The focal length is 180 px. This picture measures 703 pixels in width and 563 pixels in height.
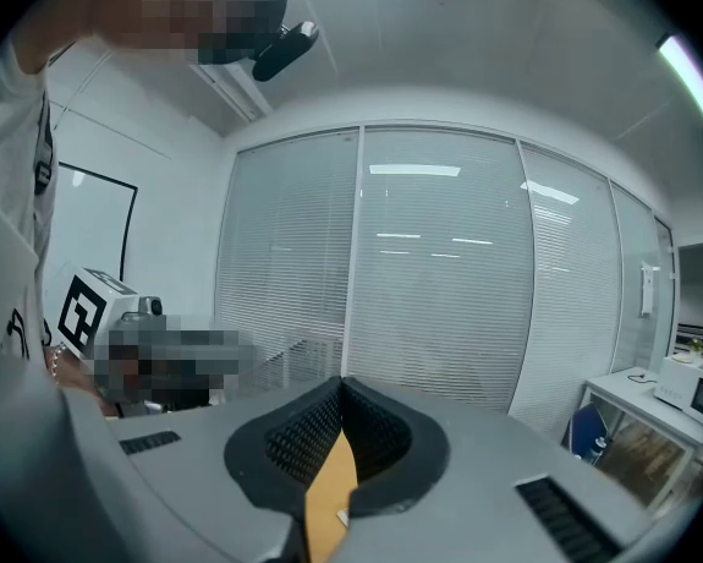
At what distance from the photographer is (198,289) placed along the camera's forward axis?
4.446ft

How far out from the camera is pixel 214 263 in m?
1.344

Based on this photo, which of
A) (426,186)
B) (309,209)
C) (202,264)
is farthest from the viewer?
(202,264)

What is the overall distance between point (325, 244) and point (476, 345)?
108.9cm

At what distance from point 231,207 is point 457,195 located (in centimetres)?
171.6

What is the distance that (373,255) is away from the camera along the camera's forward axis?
3.558 ft

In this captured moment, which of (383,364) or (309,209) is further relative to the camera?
(309,209)

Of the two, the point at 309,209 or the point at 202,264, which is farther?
the point at 202,264

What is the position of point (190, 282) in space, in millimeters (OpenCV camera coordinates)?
(-1426, 4, 1300)

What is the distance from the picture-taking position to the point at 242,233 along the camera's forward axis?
4.283 feet

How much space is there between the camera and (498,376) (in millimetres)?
870

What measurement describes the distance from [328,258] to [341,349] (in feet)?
1.878

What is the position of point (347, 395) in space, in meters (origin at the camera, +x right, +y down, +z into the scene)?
(-0.001, 0.065, 0.094)

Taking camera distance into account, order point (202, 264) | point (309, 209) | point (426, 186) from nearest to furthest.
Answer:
point (426, 186)
point (309, 209)
point (202, 264)

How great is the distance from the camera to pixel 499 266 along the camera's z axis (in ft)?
2.977

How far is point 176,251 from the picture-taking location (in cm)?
117.3

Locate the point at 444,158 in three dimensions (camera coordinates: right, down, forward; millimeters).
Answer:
(605, -786, 996)

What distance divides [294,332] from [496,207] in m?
1.510

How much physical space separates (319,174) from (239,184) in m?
0.780

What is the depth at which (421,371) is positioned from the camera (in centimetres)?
98.5

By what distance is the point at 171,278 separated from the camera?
114.3cm

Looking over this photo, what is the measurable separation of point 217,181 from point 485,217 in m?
2.174
